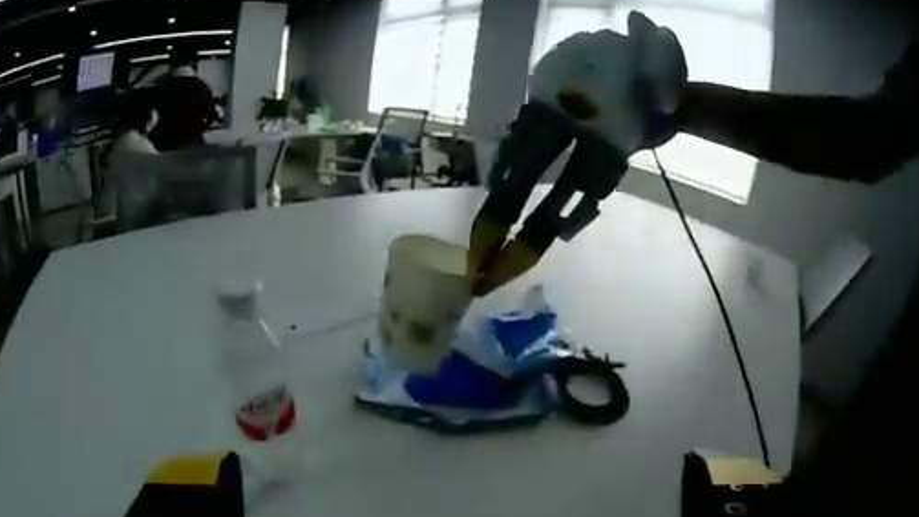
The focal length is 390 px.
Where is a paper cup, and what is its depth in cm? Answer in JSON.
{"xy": [428, 287], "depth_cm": 24.5}
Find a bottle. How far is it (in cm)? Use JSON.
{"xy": [253, 364], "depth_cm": 22.0}
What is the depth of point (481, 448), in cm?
34.1
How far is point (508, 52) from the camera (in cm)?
284.8
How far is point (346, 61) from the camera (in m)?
4.345
